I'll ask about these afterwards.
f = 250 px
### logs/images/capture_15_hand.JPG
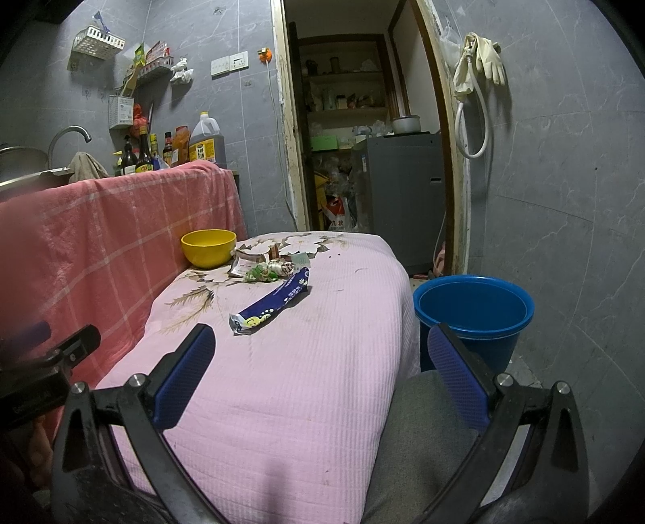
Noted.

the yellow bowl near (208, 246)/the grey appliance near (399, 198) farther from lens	The grey appliance.
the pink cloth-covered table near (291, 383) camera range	214 millimetres.
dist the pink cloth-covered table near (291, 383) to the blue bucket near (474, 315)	529 millimetres.
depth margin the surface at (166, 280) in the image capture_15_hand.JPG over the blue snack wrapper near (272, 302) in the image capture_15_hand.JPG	137 millimetres.
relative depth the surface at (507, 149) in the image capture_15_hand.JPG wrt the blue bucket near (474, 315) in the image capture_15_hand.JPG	142 millimetres.
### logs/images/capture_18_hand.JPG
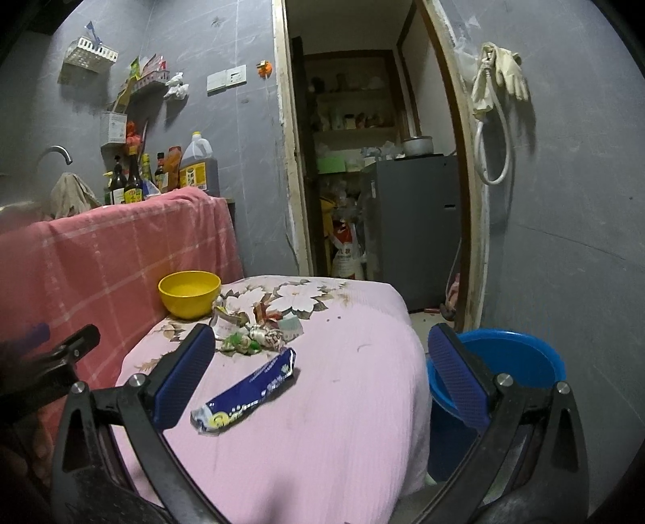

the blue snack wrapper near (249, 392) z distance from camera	235 millimetres.
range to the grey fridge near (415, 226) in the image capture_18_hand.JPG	1201 millimetres.
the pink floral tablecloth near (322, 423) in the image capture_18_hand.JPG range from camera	201 millimetres.
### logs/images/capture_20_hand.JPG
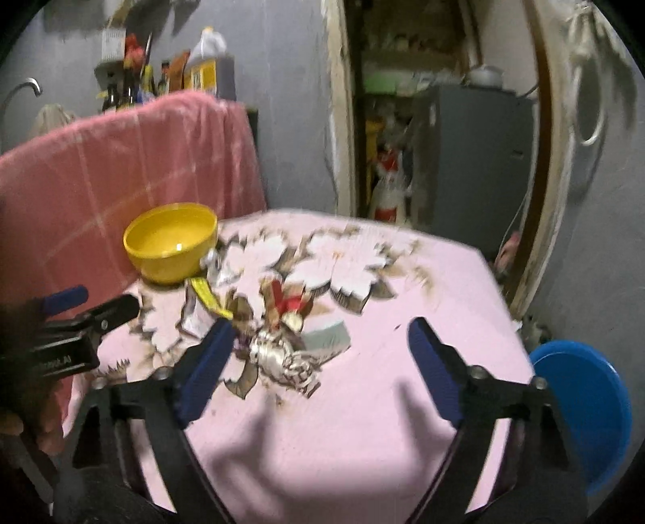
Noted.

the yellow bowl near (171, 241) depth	344 millimetres.
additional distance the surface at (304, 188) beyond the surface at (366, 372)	527 millimetres.
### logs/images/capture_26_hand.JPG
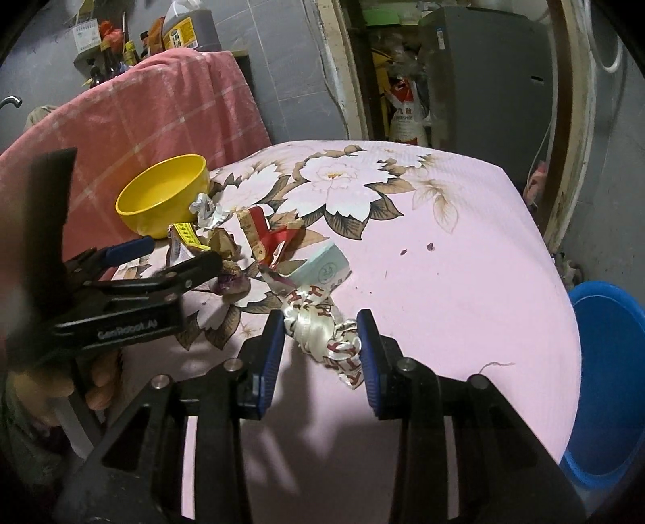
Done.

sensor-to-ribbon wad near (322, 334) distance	110 millimetres.
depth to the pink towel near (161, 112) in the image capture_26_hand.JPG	290 millimetres.
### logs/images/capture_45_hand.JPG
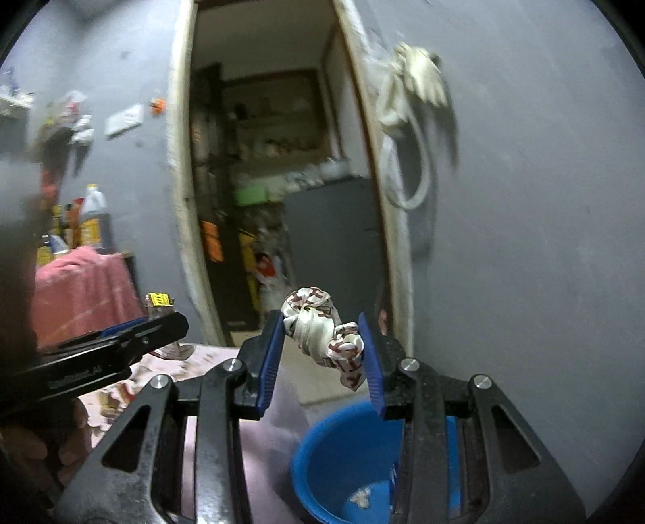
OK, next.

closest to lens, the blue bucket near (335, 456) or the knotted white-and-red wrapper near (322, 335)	The knotted white-and-red wrapper.
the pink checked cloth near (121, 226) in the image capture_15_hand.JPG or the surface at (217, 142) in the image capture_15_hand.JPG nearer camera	The pink checked cloth near (121, 226) in the image capture_15_hand.JPG.
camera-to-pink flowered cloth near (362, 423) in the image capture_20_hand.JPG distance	131 millimetres.
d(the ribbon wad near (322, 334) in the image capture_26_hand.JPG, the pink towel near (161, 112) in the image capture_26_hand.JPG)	411 millimetres.
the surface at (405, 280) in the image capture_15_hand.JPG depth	387 millimetres.
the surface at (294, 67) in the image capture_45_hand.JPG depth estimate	1765 millimetres.
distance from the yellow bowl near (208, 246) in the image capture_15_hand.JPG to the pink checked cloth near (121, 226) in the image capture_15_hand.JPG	206 millimetres.
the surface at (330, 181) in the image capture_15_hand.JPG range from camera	1872 millimetres.
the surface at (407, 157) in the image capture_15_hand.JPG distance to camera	1231 millimetres.
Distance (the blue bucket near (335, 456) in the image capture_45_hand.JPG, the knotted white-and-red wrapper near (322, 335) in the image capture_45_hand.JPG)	395 millimetres.
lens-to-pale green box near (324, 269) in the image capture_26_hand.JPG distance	153 millimetres.
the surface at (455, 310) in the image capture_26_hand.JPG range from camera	118 millimetres.
